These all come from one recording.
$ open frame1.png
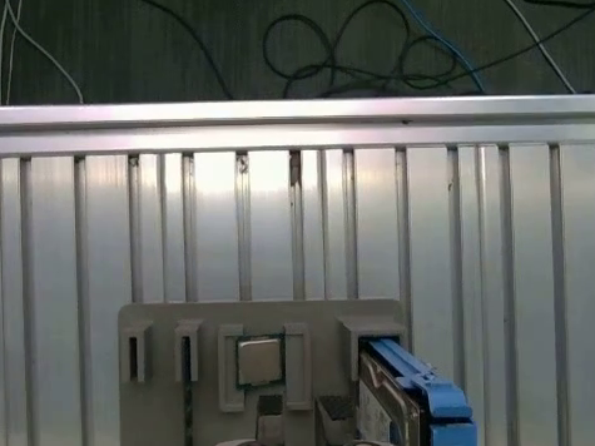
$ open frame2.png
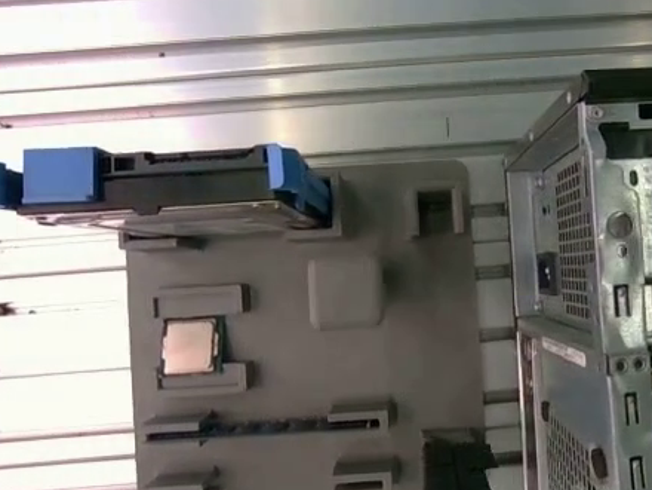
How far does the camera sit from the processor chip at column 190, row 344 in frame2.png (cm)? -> 35.7
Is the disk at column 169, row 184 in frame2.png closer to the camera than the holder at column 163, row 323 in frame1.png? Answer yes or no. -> Yes
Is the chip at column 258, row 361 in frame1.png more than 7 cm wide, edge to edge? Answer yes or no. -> No
